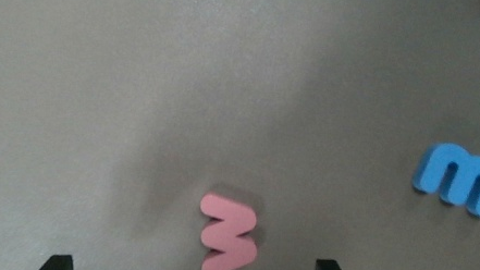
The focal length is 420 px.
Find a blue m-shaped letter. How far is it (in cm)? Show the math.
Location: (463, 176)
Opposite edges: (451, 204), (472, 155)
Size in pixels = sqrt((472 - 451)^2 + (204 - 155)^2) = 53 px
Actual size ≈ 2.3 cm
Distance = focal length * actual size / size in pixels = 420 * 2.3 / 53 = 18.2 cm
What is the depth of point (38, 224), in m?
0.189
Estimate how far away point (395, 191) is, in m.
0.191
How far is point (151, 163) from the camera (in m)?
0.190
